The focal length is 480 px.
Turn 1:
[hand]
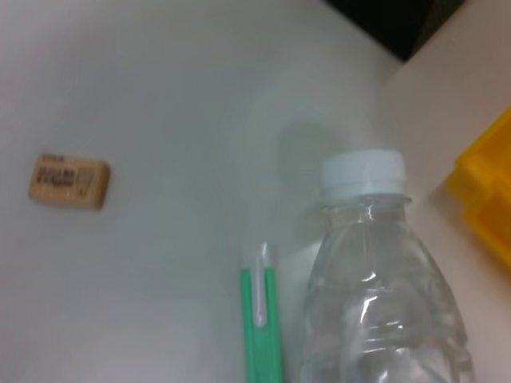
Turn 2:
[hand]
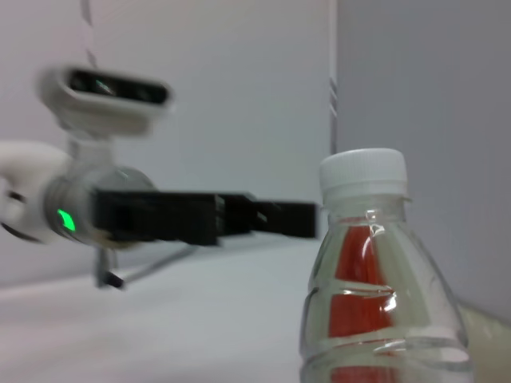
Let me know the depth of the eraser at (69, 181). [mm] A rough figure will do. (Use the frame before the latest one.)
The eraser at (69, 181) sits about 228mm away.

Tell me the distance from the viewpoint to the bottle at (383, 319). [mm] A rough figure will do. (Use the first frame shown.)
About 179mm from the camera.

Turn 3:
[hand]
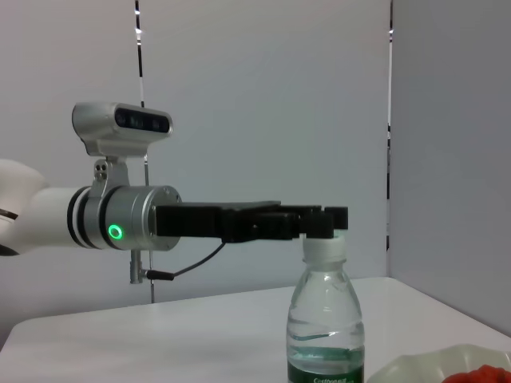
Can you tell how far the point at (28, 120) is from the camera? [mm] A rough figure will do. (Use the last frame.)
Depth: 679mm.

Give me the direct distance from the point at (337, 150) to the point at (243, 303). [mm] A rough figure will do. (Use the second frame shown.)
I'd say 349mm.

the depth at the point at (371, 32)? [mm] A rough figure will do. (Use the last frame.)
I'd estimate 778mm.

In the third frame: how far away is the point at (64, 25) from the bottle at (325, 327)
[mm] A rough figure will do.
It's about 556mm.

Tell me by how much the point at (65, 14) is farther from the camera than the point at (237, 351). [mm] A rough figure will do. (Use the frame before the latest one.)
155mm.

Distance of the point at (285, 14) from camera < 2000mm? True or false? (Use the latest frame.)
true

